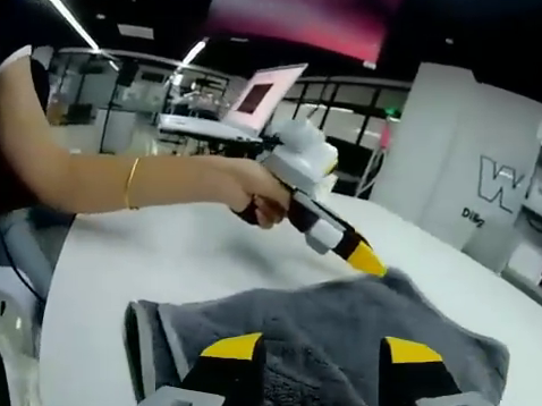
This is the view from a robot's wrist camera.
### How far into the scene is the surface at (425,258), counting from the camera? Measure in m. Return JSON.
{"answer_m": 0.521}

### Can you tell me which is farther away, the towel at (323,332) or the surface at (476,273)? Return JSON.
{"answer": "surface at (476,273)"}

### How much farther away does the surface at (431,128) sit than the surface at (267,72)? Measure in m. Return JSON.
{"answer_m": 1.420}

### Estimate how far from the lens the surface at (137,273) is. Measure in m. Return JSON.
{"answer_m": 0.212}

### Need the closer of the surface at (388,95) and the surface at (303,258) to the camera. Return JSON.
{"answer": "surface at (303,258)"}

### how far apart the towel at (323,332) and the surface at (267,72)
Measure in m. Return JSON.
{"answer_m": 0.798}

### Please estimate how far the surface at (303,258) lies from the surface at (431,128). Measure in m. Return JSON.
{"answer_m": 2.662}

